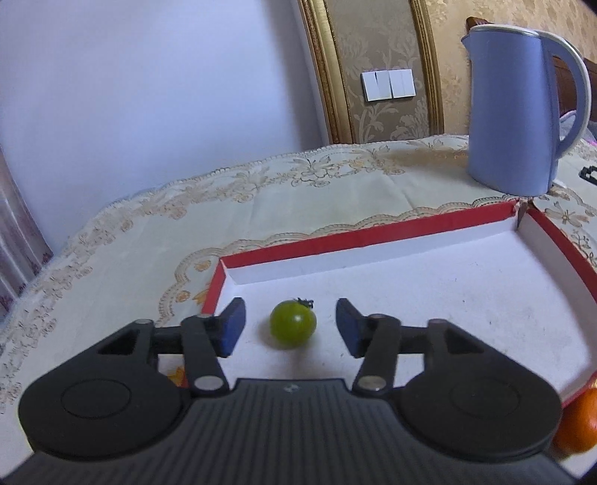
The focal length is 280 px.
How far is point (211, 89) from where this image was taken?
73.6 centimetres

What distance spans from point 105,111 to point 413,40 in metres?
1.007

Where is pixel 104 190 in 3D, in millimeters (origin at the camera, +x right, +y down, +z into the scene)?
(-664, -160, 824)

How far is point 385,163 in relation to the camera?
0.439m

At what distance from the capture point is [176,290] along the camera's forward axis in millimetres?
280

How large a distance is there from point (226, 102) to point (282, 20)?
0.315 m

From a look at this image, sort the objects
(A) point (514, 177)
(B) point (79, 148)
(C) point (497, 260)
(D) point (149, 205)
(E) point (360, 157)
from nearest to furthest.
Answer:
(C) point (497, 260)
(A) point (514, 177)
(E) point (360, 157)
(D) point (149, 205)
(B) point (79, 148)

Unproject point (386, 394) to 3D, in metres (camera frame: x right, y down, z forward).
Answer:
(0.023, 0.039, 0.057)

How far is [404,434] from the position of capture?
0.141 ft

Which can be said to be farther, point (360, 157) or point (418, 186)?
point (360, 157)

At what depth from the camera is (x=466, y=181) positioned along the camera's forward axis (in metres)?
0.341

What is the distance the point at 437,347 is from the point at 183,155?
0.895 meters

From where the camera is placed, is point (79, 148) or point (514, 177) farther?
point (79, 148)

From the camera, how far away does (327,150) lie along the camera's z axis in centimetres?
54.9

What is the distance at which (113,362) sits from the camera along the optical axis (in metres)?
0.061

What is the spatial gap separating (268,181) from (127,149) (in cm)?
61.9

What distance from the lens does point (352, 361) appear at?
0.566 ft
